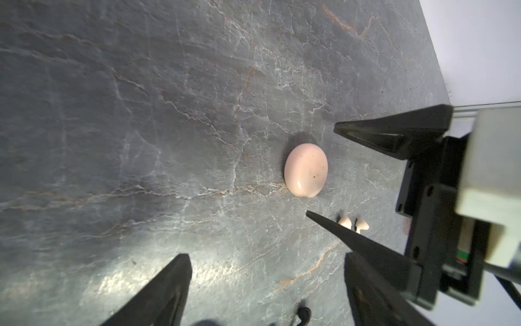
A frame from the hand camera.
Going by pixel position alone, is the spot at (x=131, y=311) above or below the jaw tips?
Below.

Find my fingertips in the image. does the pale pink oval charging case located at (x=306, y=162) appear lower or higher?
Higher.

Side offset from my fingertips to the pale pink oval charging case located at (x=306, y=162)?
4.0cm right.

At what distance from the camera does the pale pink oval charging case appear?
16.3cm.

